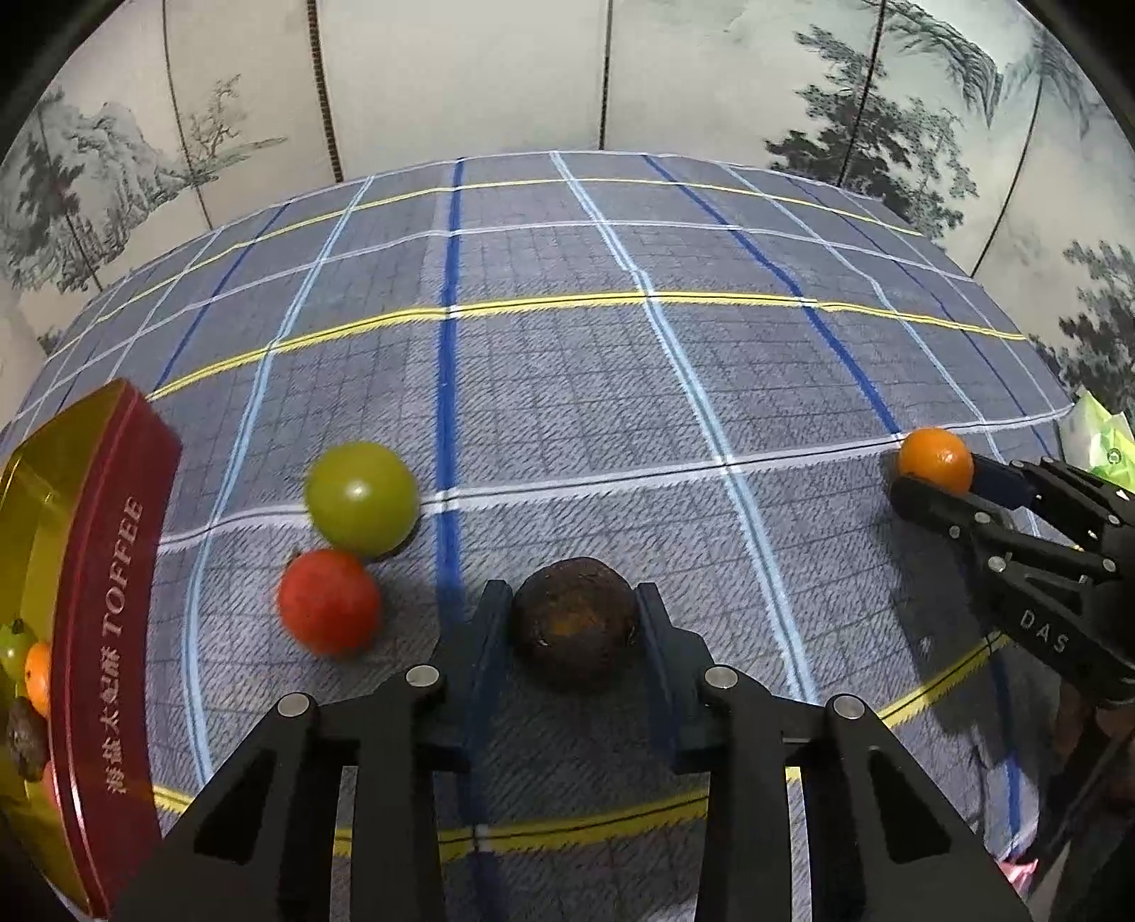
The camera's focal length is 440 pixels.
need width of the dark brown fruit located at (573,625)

Roughly 3.1 cm.

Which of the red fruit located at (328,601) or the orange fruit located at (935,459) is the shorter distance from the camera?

The red fruit.

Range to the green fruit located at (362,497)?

Roughly 11.2 cm.

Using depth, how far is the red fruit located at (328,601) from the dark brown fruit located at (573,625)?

Roughly 6.4 cm.

